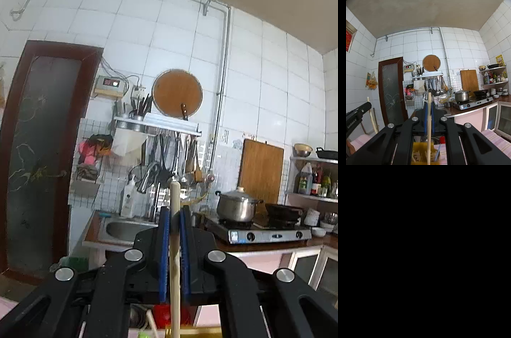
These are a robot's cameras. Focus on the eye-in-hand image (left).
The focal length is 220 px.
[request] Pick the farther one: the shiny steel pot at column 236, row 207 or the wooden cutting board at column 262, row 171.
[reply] Farther: the wooden cutting board
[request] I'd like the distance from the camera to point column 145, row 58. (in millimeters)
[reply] Estimated at 1471 millimeters.
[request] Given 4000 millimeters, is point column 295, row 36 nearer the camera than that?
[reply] Yep
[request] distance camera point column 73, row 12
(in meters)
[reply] About 1.318 meters.
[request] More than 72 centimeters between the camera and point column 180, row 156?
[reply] Yep
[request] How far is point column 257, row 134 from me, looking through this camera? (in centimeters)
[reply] The camera is 171.0 centimeters from point column 257, row 134.
